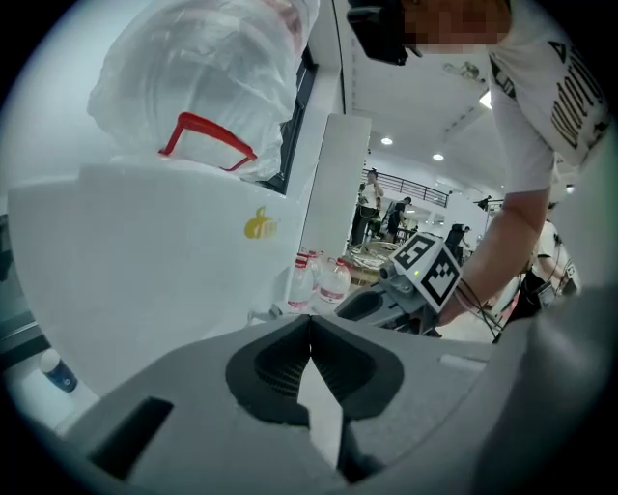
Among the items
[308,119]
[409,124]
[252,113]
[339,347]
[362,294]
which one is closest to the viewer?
[339,347]

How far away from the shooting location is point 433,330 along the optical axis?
5.90 inches

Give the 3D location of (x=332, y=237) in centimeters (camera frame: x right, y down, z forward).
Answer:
(23.2, -7.8, 139.4)

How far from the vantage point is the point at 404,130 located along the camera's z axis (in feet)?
6.832

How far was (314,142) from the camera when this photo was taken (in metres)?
1.253

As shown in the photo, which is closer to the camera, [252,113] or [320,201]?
[252,113]

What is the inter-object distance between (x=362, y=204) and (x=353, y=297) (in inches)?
109.50

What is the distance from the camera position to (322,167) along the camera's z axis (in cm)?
130.6

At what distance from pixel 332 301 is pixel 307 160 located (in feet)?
4.393

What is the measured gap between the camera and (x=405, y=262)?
170 millimetres

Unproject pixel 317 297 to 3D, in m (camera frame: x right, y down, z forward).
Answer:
(0.077, 0.464, 1.258)

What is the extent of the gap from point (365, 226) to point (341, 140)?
1.841 m

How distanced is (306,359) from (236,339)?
60 mm

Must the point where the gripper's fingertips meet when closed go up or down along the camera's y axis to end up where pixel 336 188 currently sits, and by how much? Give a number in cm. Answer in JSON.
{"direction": "up", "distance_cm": 59.8}

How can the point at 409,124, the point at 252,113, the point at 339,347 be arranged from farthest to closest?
the point at 409,124, the point at 252,113, the point at 339,347

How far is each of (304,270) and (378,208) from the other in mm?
2290

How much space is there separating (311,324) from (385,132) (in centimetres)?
363.6

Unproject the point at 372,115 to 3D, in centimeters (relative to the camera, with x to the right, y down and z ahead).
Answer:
(118.2, -241.6, 204.7)

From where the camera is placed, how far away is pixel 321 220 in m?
1.392

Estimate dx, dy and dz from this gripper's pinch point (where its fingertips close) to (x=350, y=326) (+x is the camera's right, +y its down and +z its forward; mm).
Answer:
(18, -2, -26)

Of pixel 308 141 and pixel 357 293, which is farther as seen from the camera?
pixel 308 141

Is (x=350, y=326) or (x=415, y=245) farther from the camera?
(x=415, y=245)

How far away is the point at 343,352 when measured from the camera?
2.67 inches

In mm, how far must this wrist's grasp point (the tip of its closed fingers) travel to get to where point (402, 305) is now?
115

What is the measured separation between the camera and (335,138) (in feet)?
4.031

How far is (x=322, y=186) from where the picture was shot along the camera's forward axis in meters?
1.336

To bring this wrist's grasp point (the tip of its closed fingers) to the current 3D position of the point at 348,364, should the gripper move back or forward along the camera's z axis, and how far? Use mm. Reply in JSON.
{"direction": "back", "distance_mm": 47}
